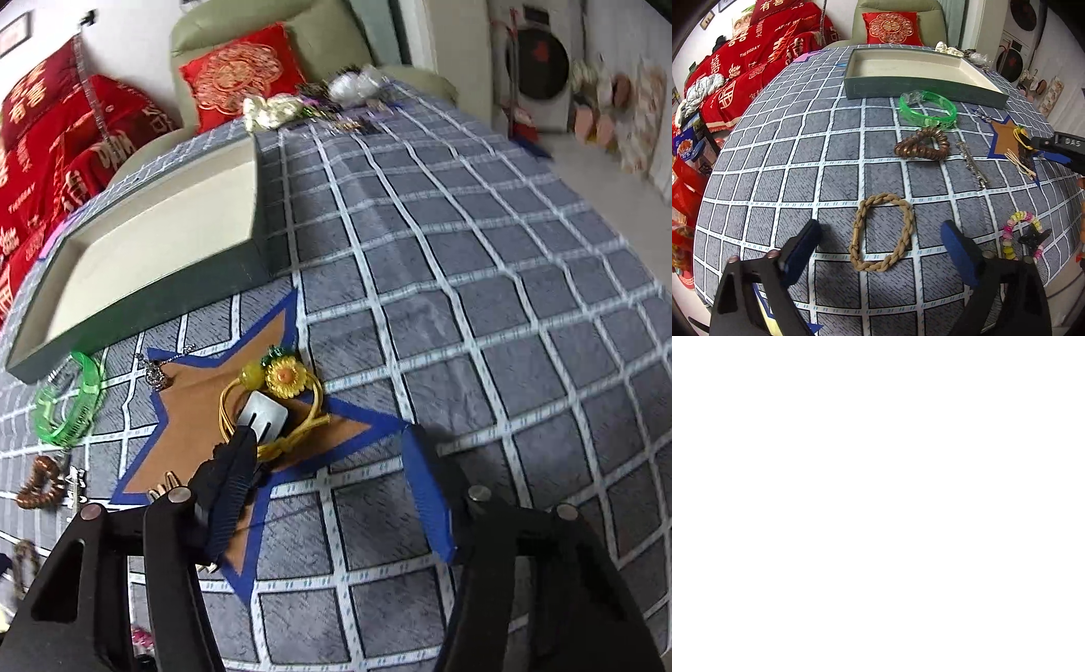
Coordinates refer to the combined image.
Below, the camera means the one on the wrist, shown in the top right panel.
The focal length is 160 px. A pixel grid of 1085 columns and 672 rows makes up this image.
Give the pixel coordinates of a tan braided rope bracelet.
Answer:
[882,233]

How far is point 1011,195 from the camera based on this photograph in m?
0.13

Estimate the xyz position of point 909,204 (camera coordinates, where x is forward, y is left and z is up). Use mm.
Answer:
(127, -24, -22)

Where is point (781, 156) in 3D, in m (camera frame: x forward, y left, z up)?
(0.154, 0.111, 0.024)

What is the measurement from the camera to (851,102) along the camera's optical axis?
20.1cm

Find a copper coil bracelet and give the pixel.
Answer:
(923, 144)

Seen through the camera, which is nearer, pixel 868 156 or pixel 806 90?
pixel 868 156

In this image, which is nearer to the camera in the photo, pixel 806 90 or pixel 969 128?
pixel 969 128

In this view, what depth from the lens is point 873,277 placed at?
0.10 metres

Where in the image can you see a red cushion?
(891,27)

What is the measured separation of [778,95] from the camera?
23.9 cm

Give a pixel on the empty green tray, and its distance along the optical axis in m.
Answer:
[920, 85], 0.194 m

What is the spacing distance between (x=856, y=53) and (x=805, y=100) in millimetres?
205

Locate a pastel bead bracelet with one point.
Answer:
[1020,235]

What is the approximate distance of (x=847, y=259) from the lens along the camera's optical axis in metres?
0.10

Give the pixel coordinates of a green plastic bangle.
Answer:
[928, 108]

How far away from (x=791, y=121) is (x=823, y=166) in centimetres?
10.2

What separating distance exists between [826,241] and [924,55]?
43.7 centimetres

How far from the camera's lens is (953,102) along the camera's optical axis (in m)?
0.21

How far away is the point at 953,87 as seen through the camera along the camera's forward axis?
19.5 cm

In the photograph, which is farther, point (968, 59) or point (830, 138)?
point (968, 59)

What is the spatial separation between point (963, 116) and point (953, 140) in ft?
0.22

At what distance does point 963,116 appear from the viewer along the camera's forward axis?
0.639 feet
